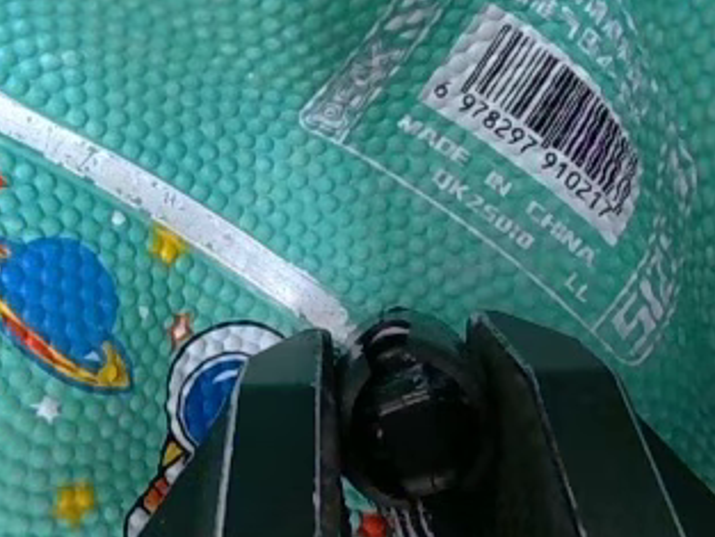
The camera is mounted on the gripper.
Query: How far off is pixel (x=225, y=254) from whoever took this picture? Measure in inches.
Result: It's roughly 4.1 inches from the lens.
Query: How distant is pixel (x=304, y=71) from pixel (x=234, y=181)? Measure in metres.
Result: I'd say 0.015 metres.
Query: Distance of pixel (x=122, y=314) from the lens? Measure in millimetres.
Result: Maybe 101 millimetres.
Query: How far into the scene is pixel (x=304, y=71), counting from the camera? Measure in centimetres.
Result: I'd say 10.4 centimetres.
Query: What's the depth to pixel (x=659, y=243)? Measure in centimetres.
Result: I'd estimate 10.0 centimetres.
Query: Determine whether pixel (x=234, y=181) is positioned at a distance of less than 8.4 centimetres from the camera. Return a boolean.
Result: false
